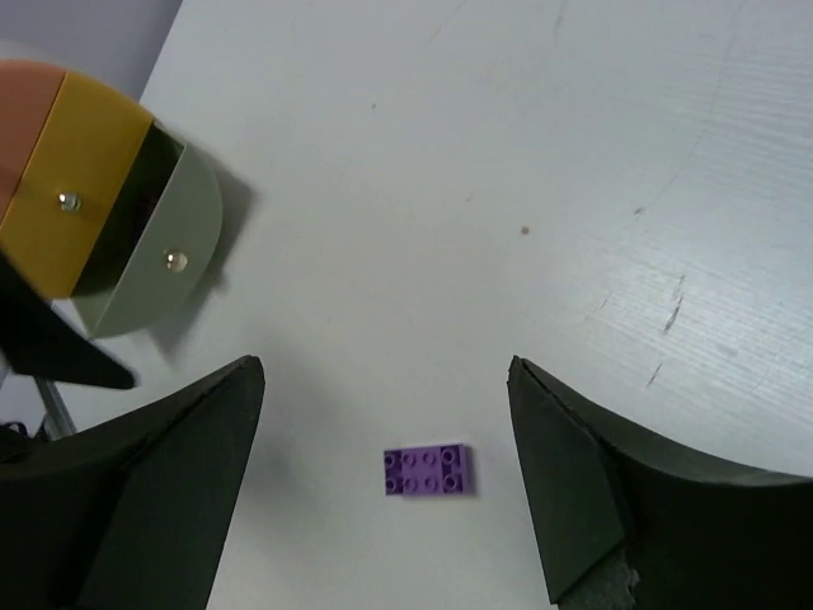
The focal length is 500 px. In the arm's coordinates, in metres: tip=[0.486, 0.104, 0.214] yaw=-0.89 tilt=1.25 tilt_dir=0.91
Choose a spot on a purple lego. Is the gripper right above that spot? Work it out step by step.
Purple lego: pixel (416, 470)
Going straight down, the gripper lands at: (572, 415)
Error right in the picture ≈ -0.105 m
Error up in the picture ≈ -0.034 m
Picture right, in the arm's axes = (cos(yaw), sin(yaw)) = (cos(-0.89), sin(-0.89)) = (0.629, -0.777)
Picture up, in the arm's axes = (-sin(yaw), cos(yaw)) = (0.777, 0.629)
Move = error right × picture right + error up × picture up = -0.105 × (0.629, -0.777) + (-0.034) × (0.777, 0.629) = (-0.092, 0.060) m
Target = tip + move = (0.486, 0.104) + (-0.092, 0.060) = (0.394, 0.164) m
Distance to move = √((-0.092)² + 0.060²) = 0.110 m
Lined up (within 0.02 m)? 0.110 ≥ 0.02, so no
